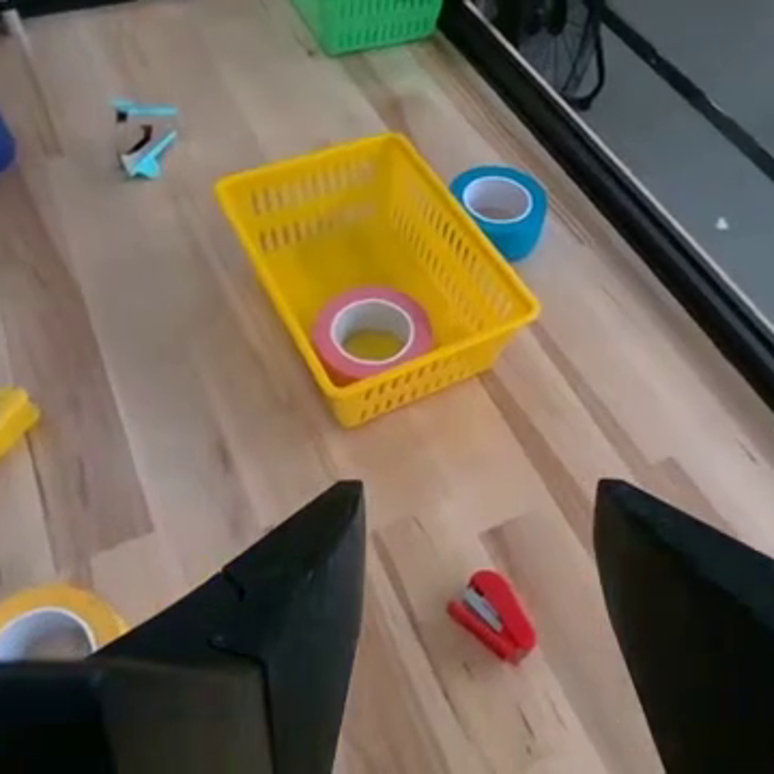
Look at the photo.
Q: How long is the red stapler please?
A: Approx. 0.036 meters.
Q: Looking at the picture, what's the actual width of the red stapler?
A: Approx. 0.023 meters.
Q: Distance from the red stapler @ (489, 613) to the pink tape roll @ (370, 310)?
A: Approx. 0.167 meters.
